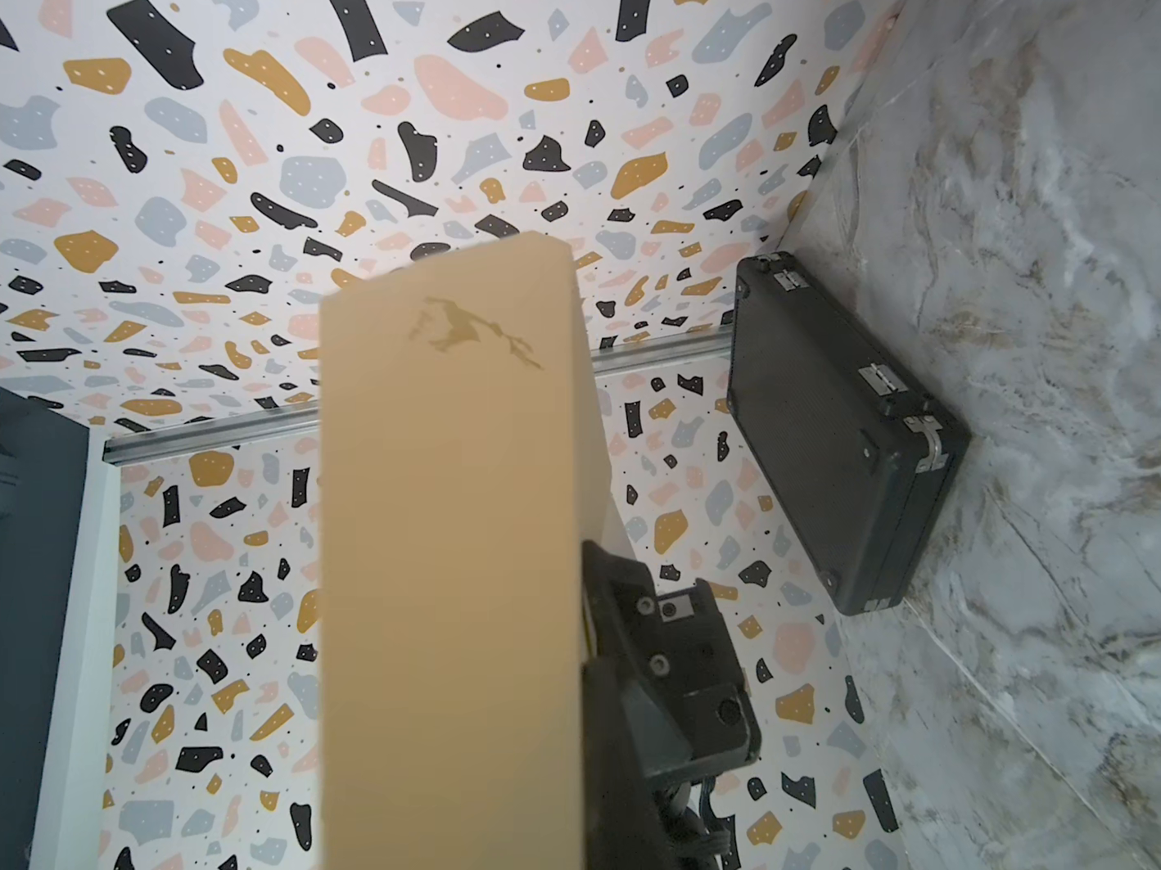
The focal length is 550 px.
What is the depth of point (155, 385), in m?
0.698
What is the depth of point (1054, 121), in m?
0.299
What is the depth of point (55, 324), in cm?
56.6
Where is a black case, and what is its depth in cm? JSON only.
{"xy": [856, 443], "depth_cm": 43.0}
